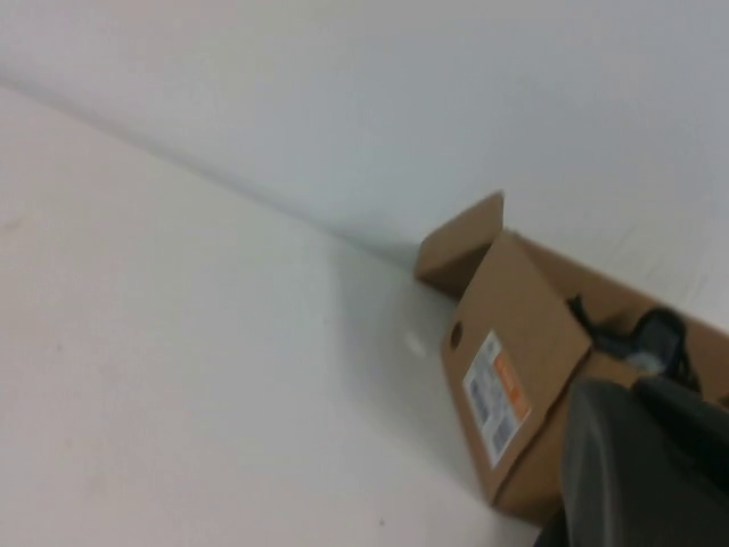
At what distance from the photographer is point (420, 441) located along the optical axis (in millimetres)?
473

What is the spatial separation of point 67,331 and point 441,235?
42.2 cm

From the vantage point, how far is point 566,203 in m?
0.726

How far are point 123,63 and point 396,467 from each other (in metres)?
0.486

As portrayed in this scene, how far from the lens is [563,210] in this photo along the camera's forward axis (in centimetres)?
72.9

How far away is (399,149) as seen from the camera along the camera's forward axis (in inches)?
27.84

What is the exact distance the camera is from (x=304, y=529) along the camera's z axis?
0.351 meters

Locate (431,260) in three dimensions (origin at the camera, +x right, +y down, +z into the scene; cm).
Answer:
(7.6, -2.4, 73.2)

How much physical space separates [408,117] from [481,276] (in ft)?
0.664

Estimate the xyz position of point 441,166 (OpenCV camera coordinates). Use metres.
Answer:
(0.084, -0.120, 0.714)

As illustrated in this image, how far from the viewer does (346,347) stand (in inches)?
21.63

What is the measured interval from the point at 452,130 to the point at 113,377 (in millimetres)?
437

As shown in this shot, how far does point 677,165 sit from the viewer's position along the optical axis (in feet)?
2.313

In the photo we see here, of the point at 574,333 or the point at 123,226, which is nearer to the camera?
the point at 574,333

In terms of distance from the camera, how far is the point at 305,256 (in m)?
0.684

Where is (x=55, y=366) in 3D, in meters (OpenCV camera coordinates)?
(-0.168, 0.046, 0.382)

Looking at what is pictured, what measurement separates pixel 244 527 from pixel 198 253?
0.298 meters

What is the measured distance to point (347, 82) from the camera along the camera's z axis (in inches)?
26.79

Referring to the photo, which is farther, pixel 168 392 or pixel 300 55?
pixel 300 55

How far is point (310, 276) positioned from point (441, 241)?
16.2cm

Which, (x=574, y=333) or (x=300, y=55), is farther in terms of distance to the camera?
(x=300, y=55)
